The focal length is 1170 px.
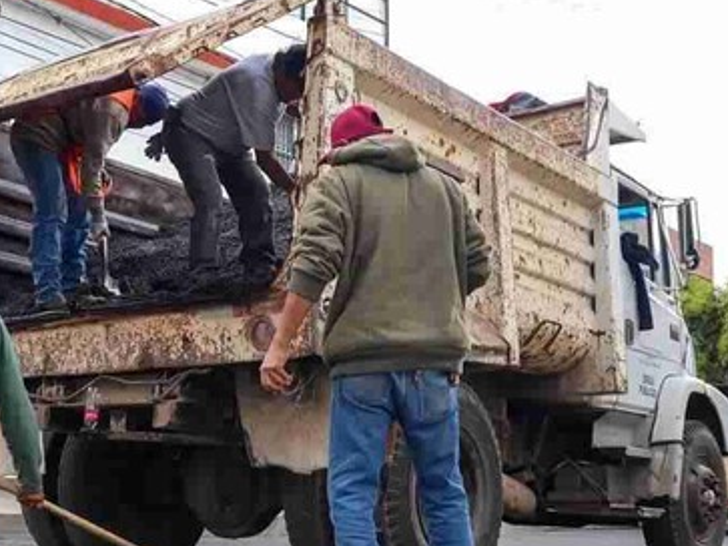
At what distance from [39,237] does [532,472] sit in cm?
344

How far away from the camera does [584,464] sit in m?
7.70

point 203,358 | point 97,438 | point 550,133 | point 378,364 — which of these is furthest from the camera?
point 550,133

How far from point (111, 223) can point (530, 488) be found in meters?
3.07

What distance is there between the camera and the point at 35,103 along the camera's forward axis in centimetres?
497

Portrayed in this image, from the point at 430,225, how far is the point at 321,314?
31.1 inches

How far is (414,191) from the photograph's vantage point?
4.08 m

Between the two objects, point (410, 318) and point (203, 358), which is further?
point (203, 358)

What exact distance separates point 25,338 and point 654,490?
13.7 feet

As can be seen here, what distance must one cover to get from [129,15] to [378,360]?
477 inches

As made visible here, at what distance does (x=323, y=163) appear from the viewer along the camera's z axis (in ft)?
14.9

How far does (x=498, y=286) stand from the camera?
5.85 meters

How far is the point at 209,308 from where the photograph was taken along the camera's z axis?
5.03m

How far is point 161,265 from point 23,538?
12.9 feet

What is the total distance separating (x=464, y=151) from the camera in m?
5.86

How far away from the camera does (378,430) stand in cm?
388

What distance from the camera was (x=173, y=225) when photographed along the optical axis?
7.37m

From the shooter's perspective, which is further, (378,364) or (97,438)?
(97,438)

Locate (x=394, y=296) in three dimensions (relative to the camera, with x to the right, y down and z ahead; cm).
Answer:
(10, 8, 393)

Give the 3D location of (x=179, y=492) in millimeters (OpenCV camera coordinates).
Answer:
(-1022, 1222, 6415)

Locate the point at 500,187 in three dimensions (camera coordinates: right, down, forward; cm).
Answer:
(68, -43, 603)

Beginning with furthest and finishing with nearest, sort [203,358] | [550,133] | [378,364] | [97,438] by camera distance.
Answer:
[550,133]
[97,438]
[203,358]
[378,364]

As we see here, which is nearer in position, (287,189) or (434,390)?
(434,390)
